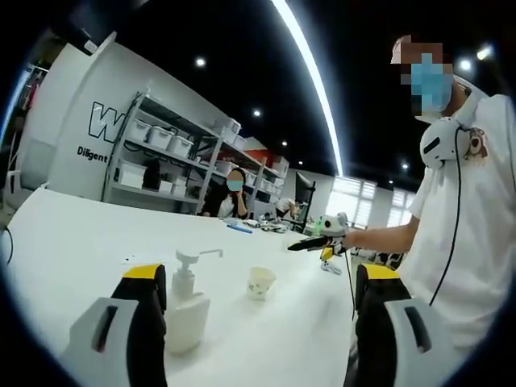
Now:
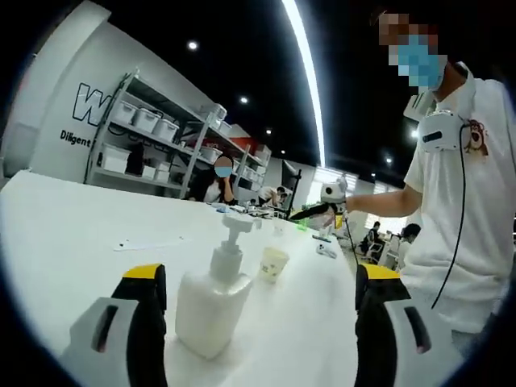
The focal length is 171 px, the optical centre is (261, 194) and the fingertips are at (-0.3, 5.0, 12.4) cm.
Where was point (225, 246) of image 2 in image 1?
[180, 272]
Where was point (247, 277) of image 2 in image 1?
[205, 296]
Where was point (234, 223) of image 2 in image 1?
[183, 258]
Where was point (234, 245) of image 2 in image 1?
[186, 272]
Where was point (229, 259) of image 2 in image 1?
[183, 281]
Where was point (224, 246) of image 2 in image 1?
[179, 272]
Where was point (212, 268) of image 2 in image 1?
[172, 286]
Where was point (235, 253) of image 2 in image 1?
[188, 278]
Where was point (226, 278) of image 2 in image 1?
[182, 295]
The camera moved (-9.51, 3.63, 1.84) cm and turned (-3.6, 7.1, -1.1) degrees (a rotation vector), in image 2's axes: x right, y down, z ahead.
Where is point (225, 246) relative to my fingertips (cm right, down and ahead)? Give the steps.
In image 1: (180, 272)
Lens distortion: too large to triangulate
Depth by eye ≈ 16.6 cm
Right of the camera ≈ -3.7 cm
Down from the camera ≈ 5.3 cm
From the fingertips = (right, down, depth) − fingertips = (-3.7, 5.3, 16.6) − (-0.3, 5.0, 12.4) = (-3.4, 0.3, 4.2) cm
Would closing now pinch that exact spot? no
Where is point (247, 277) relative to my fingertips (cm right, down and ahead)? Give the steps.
In image 1: (205, 296)
Lens distortion: too large to triangulate
Depth by eye ≈ 18.8 cm
Right of the camera ≈ -1.7 cm
Down from the camera ≈ 10.0 cm
From the fingertips = (right, down, depth) − fingertips = (-1.7, 10.0, 18.8) − (-0.3, 5.0, 12.4) = (-1.4, 5.0, 6.4) cm
Would closing now pinch that exact spot? no
